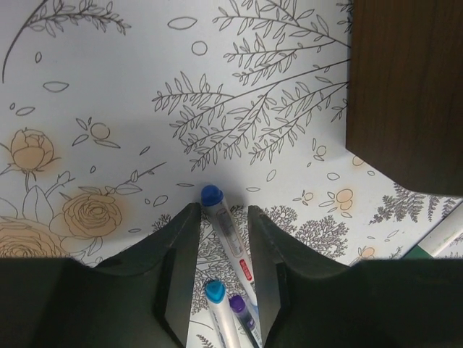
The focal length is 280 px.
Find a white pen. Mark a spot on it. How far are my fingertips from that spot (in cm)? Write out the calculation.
Where the fingertips would meet: at (223, 211), depth ≈ 14.9 cm
White pen: at (213, 199), depth ≈ 14.0 cm
Forward = object depth - fingertip depth = 14.0 - 14.9 = -0.9 cm
Right of the fingertips ≈ -0.5 cm
Down from the fingertips ≈ -0.7 cm
Distance = √(forward² + right² + down²) = √((-0.9)² + (-0.5)² + (-0.7)²) = 1.2 cm
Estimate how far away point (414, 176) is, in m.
0.110
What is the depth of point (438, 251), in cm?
20.1
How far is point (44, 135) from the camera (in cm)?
11.8
